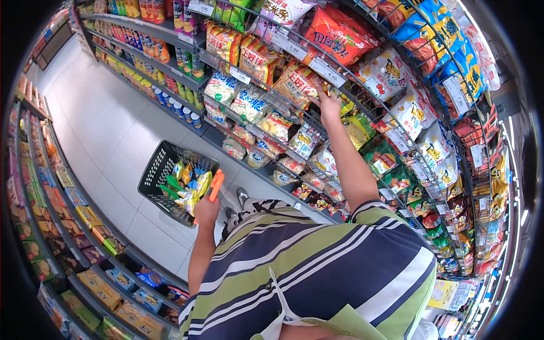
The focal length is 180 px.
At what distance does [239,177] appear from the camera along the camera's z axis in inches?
62.57

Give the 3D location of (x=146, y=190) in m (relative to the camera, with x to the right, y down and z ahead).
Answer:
(-0.803, 0.122, 0.909)

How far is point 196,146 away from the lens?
1.483 meters

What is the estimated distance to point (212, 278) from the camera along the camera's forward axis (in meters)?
0.307

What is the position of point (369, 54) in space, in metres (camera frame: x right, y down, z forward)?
(0.334, -0.399, 0.425)

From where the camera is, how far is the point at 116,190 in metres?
1.216

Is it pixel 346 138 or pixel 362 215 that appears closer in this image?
pixel 362 215

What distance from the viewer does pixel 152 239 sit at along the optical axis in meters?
1.184

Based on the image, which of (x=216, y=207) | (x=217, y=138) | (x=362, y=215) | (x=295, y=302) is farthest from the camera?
(x=217, y=138)

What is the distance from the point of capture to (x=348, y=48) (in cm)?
30.6

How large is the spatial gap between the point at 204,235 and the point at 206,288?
241mm

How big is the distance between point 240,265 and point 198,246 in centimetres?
21.3

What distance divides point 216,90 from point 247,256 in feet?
2.551

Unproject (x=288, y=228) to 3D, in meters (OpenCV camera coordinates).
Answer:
(0.041, 0.133, 0.391)

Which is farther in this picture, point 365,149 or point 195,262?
point 365,149

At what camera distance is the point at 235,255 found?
1.143ft

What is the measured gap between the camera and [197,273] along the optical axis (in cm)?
34.1

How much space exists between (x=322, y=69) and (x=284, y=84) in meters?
0.181

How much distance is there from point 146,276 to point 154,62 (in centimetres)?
152.8

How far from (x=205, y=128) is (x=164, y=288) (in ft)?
4.531

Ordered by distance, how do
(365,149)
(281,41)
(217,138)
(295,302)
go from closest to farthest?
(295,302) → (281,41) → (365,149) → (217,138)

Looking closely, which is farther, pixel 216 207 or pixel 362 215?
pixel 216 207

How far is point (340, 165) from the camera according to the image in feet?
1.511
